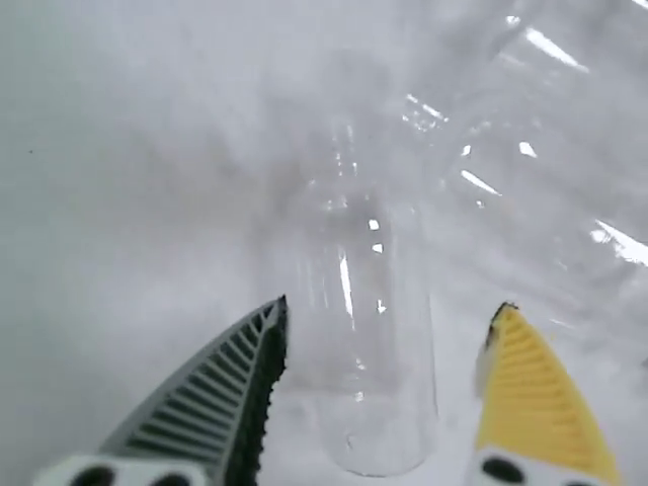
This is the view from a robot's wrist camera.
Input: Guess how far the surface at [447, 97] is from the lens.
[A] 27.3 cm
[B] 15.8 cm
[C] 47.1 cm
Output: [B] 15.8 cm
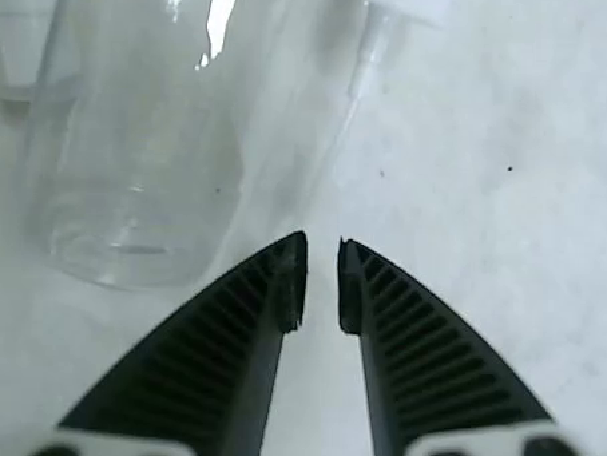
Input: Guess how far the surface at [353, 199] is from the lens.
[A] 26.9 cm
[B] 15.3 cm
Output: [B] 15.3 cm
